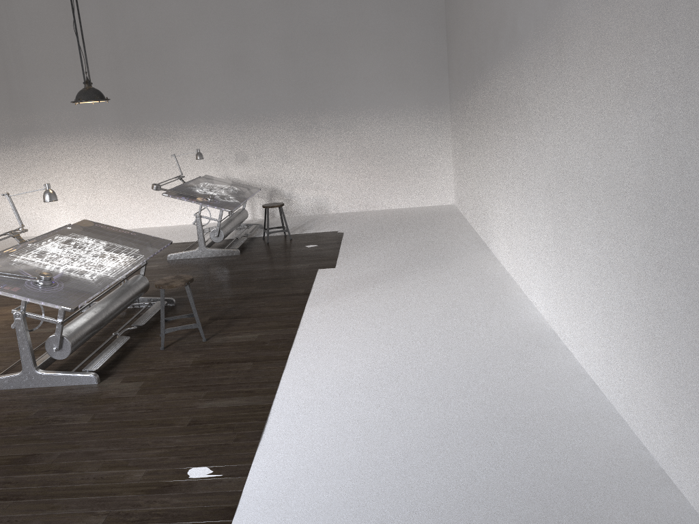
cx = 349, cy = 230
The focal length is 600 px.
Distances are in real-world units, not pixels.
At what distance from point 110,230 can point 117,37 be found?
214 inches

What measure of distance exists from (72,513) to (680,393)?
2870mm

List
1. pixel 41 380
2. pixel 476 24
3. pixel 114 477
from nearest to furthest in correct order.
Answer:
pixel 114 477 < pixel 41 380 < pixel 476 24

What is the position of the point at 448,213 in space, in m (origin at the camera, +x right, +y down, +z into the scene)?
(1.57, -0.26, 9.56)

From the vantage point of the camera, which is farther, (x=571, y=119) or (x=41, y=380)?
(x=41, y=380)

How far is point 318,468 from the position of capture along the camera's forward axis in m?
3.11

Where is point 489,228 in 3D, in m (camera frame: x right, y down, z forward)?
(1.65, -0.03, 7.14)

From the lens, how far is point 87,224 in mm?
5929

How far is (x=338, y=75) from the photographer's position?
10.0 metres

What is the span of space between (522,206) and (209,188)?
489 centimetres

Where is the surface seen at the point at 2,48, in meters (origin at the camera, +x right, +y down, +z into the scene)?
(-5.83, -3.05, 10.16)

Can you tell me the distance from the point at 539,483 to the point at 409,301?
2.79m

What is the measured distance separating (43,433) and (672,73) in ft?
12.9

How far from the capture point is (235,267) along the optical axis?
7366 mm

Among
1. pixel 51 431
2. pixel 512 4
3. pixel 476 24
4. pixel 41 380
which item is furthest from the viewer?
pixel 476 24

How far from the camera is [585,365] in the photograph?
392 cm

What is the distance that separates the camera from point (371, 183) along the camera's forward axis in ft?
34.0

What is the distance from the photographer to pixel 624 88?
2.99 meters

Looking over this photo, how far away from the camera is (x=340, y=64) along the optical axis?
998 centimetres

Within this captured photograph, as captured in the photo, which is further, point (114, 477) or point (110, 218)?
point (110, 218)

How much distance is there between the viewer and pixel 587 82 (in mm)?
3504

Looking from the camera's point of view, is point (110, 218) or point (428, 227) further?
point (110, 218)

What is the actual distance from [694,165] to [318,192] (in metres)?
8.28
